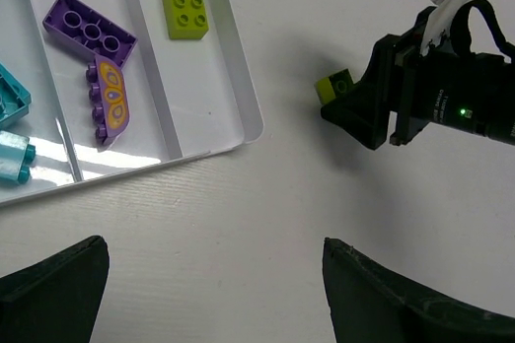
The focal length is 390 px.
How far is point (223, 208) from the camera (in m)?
0.362
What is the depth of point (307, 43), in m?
0.416
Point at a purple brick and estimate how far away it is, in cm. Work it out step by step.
Position in the image: (80, 29)
Edge pixels: (76, 53), (101, 15)
Size in the image = sqrt((101 - 76)^2 + (53 - 15)^2) = 45 px
Actual size ≈ 3.7 cm
Depth = focal length * actual size / size in the image = 390 * 3.7 / 45 = 32.1 cm
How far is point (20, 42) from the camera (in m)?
0.295
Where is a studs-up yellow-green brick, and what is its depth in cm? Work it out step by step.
Position in the image: (183, 1)
Edge pixels: (165, 11), (204, 3)
Size in the image = sqrt((204 - 165)^2 + (11 - 3)^2) = 40 px
Actual size ≈ 3.5 cm
Depth = focal length * actual size / size in the image = 390 * 3.5 / 40 = 34.1 cm
